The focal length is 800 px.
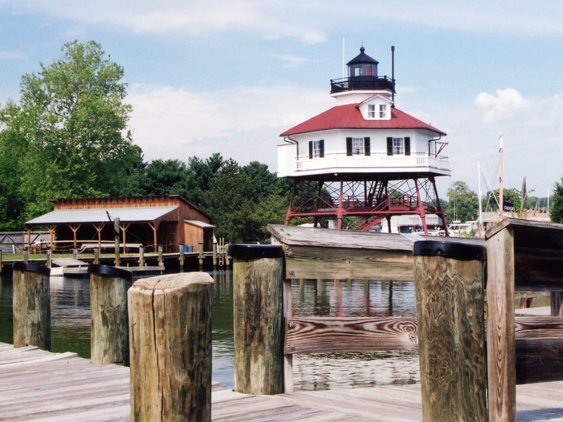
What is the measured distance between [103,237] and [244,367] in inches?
2303

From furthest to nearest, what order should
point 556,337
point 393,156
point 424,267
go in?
point 393,156
point 556,337
point 424,267

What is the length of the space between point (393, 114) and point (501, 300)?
1897 inches

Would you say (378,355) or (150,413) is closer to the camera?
(150,413)

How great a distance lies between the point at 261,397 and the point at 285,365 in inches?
12.1

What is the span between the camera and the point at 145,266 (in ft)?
153

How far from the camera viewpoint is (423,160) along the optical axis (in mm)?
48978

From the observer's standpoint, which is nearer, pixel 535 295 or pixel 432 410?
pixel 432 410

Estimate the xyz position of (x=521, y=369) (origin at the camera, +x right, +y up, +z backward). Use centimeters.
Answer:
(127, -84, -422)

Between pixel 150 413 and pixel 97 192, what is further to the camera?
pixel 97 192

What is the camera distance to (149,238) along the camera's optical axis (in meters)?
60.0

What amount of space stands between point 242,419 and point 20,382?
2.56 metres

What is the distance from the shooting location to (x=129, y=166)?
218 ft

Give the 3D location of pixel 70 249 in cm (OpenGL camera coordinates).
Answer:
(-1537, -280, -5860)

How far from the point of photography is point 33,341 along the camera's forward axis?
28.7 feet

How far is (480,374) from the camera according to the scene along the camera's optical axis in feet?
13.4

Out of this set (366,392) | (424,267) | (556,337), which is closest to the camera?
(424,267)

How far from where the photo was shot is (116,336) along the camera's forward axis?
24.9ft

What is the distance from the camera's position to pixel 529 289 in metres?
4.22

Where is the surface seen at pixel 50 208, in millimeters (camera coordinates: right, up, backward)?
(-18616, 192, -64920)

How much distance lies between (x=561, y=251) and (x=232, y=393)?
2.41m

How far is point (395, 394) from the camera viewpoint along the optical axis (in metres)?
5.73

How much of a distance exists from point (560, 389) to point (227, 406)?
2671 mm
